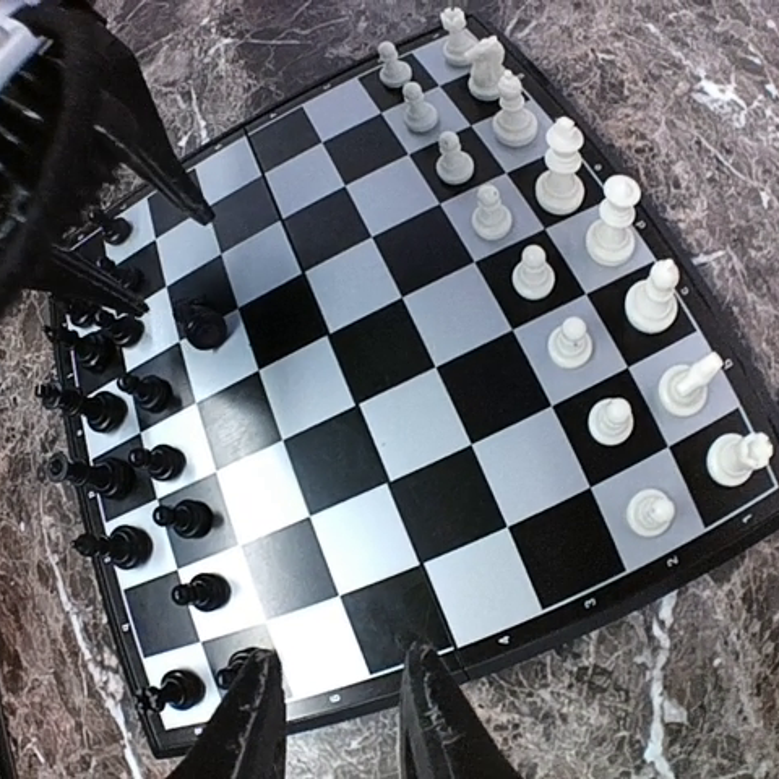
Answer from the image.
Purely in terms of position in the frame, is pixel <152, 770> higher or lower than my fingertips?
Lower.

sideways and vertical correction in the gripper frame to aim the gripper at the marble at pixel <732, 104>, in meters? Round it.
0.19 m right / 0.13 m up.

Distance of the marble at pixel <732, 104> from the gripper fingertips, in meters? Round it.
0.29 m.

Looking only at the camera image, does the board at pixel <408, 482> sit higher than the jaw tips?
Yes.

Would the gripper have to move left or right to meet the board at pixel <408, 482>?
Right.

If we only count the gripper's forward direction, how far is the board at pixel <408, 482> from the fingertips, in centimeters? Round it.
10 cm.

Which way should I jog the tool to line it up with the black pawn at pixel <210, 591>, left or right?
Left.

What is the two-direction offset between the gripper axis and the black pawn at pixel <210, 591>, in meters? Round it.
0.05 m left / 0.07 m down.

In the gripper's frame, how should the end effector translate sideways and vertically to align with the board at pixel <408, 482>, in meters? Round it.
0.02 m right / 0.03 m down.

